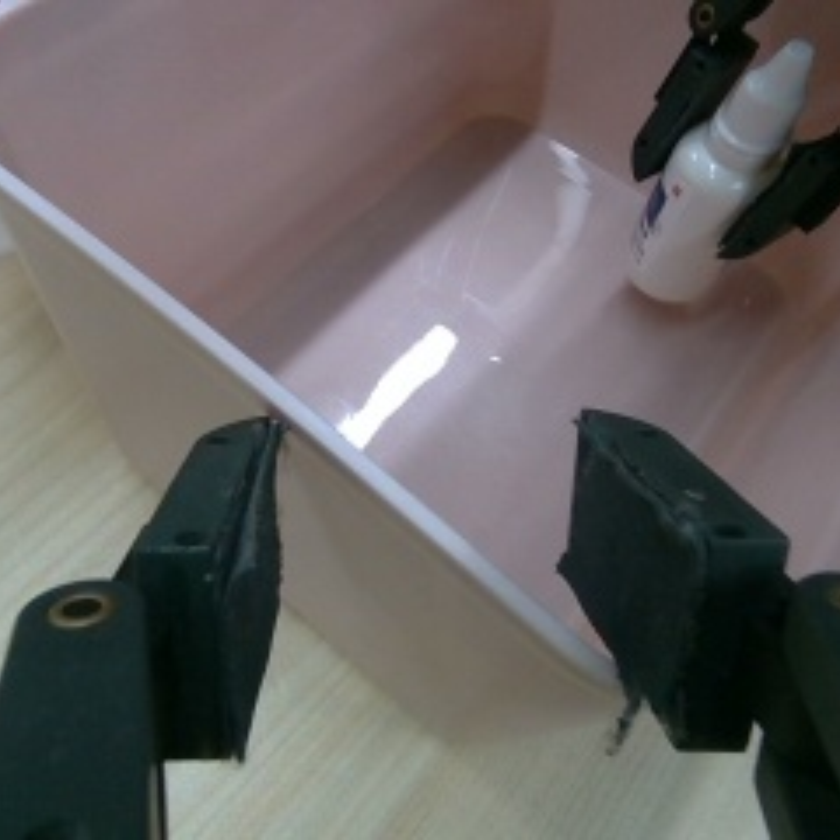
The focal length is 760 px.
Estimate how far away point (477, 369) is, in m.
0.251
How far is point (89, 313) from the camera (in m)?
0.140
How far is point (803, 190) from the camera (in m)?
0.190
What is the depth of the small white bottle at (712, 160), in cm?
20.0
